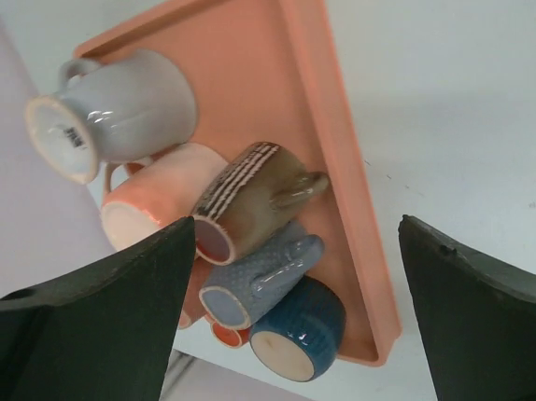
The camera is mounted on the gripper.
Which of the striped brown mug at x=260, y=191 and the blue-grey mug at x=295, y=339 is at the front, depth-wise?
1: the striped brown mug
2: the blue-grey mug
1
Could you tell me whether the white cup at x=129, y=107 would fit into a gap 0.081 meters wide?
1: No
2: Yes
1
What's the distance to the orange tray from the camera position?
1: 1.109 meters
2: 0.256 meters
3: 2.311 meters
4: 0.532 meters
2
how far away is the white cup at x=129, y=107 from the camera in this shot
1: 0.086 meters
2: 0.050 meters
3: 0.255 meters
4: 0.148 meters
3
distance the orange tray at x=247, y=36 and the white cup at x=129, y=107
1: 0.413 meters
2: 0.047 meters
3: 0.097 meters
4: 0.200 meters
3
